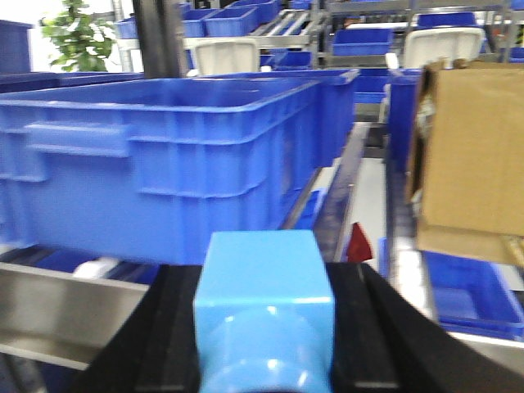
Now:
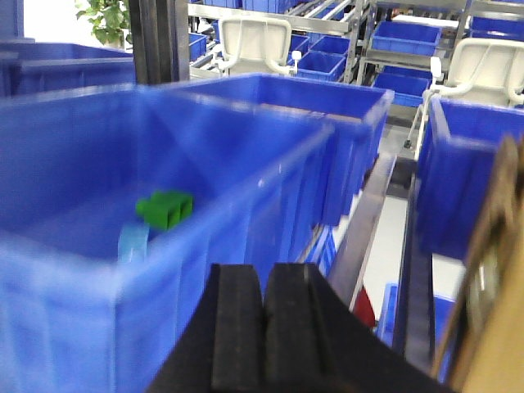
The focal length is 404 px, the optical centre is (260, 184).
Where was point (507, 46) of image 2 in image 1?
[451, 32]
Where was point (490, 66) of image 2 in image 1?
[439, 52]
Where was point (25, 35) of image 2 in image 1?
[35, 69]
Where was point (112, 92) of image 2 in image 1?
[147, 81]
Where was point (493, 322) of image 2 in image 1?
[436, 126]
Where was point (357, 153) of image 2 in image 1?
[340, 102]
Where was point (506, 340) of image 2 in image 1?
[445, 135]
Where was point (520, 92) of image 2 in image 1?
hidden
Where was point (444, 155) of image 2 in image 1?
[404, 90]
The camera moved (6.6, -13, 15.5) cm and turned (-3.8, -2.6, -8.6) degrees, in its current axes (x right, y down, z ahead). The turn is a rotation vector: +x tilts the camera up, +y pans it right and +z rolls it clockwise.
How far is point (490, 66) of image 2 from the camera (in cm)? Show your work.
Same point in image 1: (439, 52)
Lens distortion: small
Without the rotation = (439, 52) rotated by (3.8, 2.6, 8.6) degrees = (486, 50)
Shift in y = 50 - 66 = -16 px
Pixels from centre = 50 - 184 = -134 px
Depth = (focal length · move down - pixels from centre · move ahead) / shift = (404 · (-13) - (-134) · 15.5) / (-16) = (-5252 - (-2077)) / (-16) = -3175 / (-16) = 198.4 cm
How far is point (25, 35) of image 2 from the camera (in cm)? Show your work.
Same point in image 1: (35, 69)
Lens distortion: small
Without the rotation = (35, 69) rotated by (3.8, 2.6, 8.6) degrees = (75, 11)
Shift in x = 75 - 25 = 50 px
Pixels from centre = 75 - 260 = -185 px
Depth = (focal length · move right - pixels from centre · move ahead) / shift = (404 · 6.6 - (-185) · 15.5) / 50 = (2666.4 - (-2867.5)) / 50 = 5533.9 / 50 = 110.7 cm
